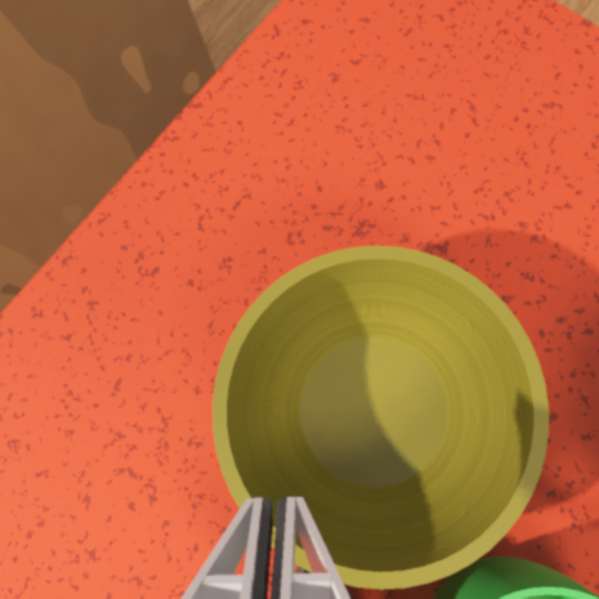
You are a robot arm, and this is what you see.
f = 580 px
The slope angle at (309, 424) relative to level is 1°.
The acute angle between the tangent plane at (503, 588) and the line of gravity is 0°.
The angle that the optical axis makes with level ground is 77°.
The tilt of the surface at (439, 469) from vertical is 42°.
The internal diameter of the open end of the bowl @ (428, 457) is 104 mm.
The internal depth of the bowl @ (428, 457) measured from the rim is 55 mm.
